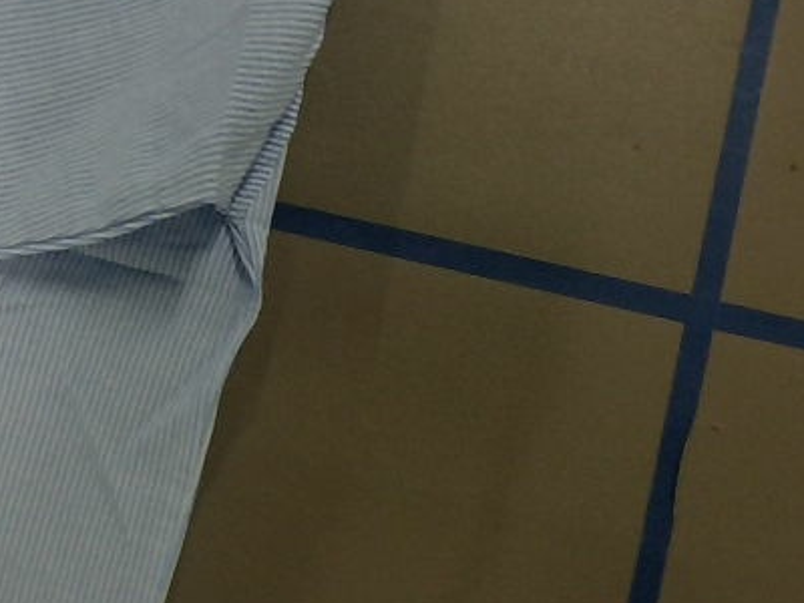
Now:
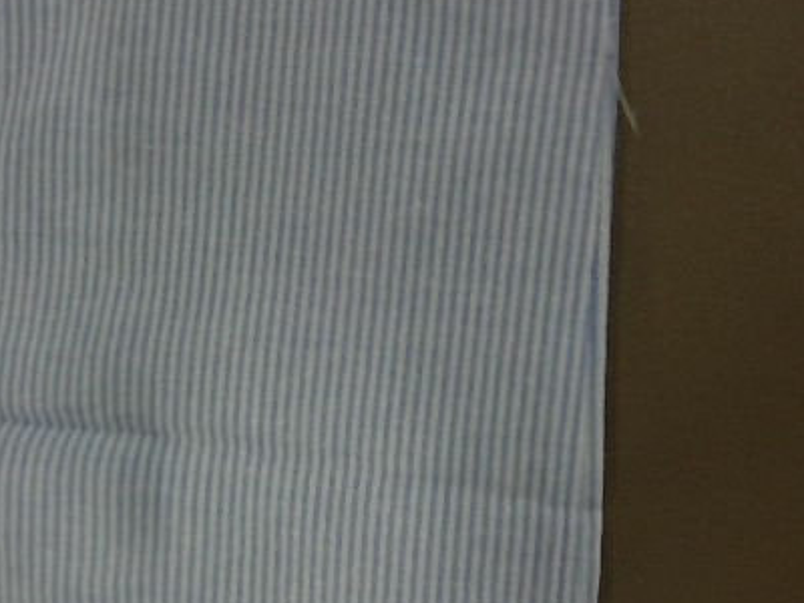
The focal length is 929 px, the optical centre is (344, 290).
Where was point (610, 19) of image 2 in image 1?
out of view
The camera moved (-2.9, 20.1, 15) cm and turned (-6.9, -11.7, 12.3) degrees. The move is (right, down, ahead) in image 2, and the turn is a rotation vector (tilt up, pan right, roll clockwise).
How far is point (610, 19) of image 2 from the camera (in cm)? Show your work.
Match in image 1: out of view, so can't triangulate
Depth by eye ≈ 17.0 cm
